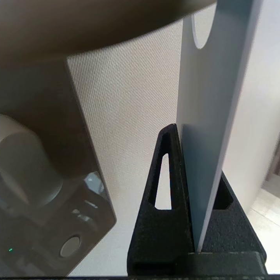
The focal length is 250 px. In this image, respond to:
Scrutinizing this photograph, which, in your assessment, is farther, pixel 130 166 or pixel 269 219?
pixel 269 219

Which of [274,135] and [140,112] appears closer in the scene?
[140,112]

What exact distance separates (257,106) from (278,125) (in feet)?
1.091

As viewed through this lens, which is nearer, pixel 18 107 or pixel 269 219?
pixel 18 107

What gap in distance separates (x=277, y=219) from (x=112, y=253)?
0.881 m

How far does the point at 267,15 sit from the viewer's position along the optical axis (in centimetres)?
43.4

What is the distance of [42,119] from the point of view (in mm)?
196

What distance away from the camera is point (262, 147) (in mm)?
816

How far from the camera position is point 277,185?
1102 mm

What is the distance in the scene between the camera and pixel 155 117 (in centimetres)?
31.4

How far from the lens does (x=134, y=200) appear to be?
0.359 meters

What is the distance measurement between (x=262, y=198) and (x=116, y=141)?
100.7 centimetres

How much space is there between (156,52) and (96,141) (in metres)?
0.108

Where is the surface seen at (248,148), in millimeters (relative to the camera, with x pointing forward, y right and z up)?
(688, 304, -24)

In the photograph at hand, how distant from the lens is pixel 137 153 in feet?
1.037

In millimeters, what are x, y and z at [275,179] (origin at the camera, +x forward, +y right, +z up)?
(1126, 626, -184)

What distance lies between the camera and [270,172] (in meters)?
1.088
